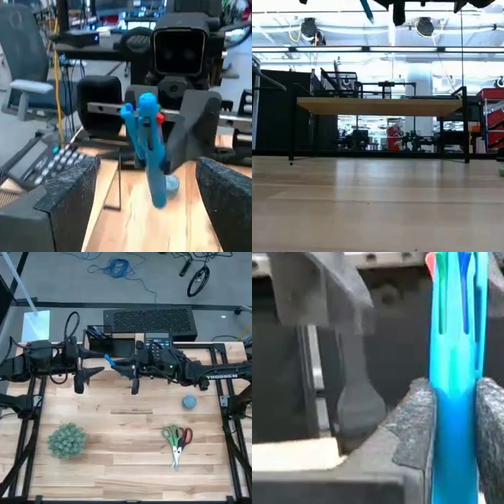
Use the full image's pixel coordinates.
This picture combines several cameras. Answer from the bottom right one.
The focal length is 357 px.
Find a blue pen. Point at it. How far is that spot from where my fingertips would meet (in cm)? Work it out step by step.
Where the fingertips would meet: at (450, 392), depth ≈ 10.9 cm
Blue pen: at (449, 341), depth ≈ 10.1 cm
Ahead = object depth - fingertip depth = 10.1 - 10.9 = -0.8 cm
Right of the fingertips ≈ -0.1 cm
Down from the fingertips ≈ -1.6 cm
Distance = sqrt(ahead^2 + right^2 + down^2) = sqrt((-0.8)^2 + (-0.1)^2 + (-1.6)^2) = 1.8 cm
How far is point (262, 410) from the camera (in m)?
1.35
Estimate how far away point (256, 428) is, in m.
1.37
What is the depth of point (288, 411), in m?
1.36
